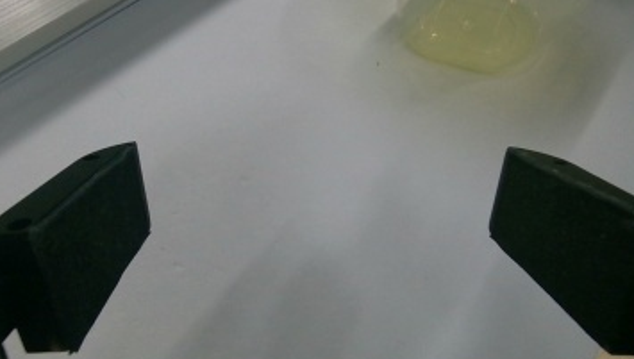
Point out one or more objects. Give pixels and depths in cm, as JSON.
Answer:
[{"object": "container", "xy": [493, 11], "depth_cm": 21.6}]

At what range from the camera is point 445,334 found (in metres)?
0.131

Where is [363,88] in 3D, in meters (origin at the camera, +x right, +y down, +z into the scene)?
(0.022, -0.044, 0.186)

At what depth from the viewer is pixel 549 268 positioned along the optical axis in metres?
0.082

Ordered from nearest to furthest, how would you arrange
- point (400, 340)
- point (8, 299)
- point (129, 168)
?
point (8, 299) < point (129, 168) < point (400, 340)

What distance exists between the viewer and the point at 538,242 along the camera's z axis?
0.084 m

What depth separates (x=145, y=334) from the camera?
0.419 feet

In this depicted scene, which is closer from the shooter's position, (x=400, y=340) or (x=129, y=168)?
(x=129, y=168)

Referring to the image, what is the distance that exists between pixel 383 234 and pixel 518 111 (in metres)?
0.090

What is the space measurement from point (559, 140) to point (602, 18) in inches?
3.68

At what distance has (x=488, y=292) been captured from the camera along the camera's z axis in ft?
0.453

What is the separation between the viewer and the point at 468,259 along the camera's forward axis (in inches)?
5.67

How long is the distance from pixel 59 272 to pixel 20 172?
13.0 centimetres

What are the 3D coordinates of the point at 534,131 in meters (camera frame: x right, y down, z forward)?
(0.095, -0.021, 0.175)

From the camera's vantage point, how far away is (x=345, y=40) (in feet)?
0.668

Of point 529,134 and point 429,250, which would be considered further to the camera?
point 529,134

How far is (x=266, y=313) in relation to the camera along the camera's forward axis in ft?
0.434

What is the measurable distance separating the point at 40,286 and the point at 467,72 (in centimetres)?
19.1
